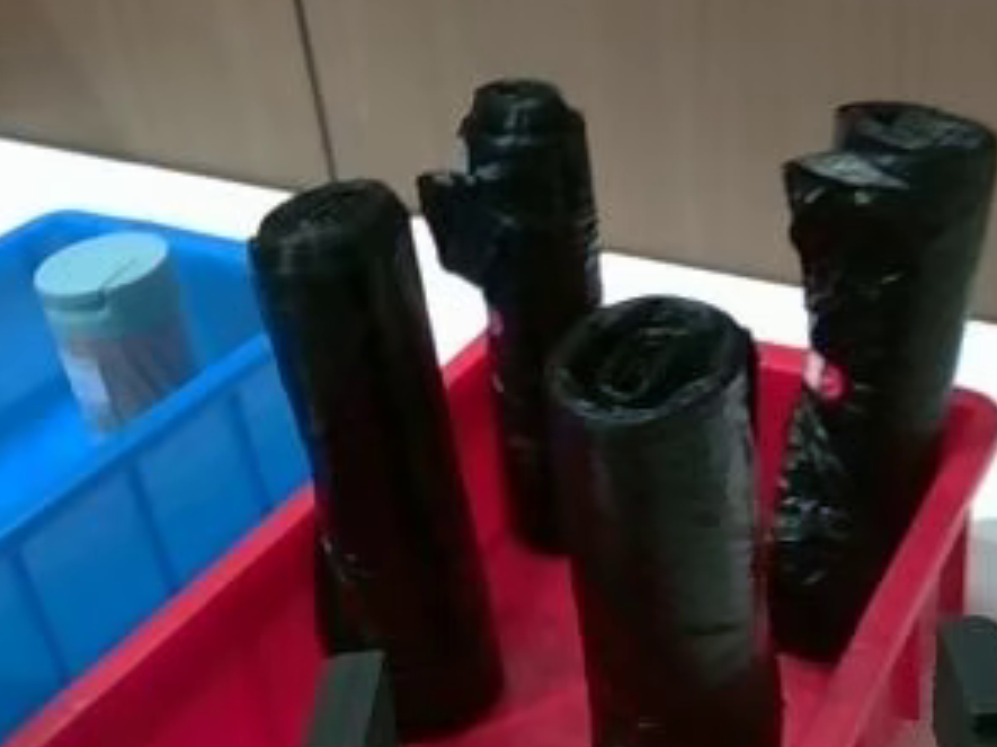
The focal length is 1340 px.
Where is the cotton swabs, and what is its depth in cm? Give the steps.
Location: (116, 319)
Edges: (58, 348), (180, 308)
Size in the image = √((180 − 58)² + (348 − 308)²) = 128 px
Real size ≈ 4.6 cm
Distance from the camera = focal length × real size / size in the image = 1340 × 4.6 / 128 = 48.2 cm
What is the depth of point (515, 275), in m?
0.411
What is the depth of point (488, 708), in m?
0.394
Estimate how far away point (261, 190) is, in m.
0.769
